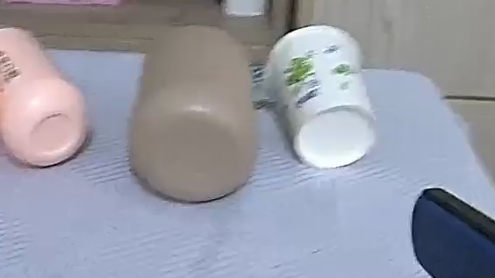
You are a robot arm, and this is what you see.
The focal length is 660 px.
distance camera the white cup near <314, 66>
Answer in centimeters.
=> ~43.1 centimeters
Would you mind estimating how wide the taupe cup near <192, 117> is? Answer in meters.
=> ~0.068 meters
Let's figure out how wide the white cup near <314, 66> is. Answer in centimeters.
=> ~5.9 centimeters
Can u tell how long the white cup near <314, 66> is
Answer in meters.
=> ~0.101 meters
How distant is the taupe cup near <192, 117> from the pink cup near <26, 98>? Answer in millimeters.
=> ~107 millimeters
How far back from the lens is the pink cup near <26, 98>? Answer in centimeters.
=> ~39.0 centimeters
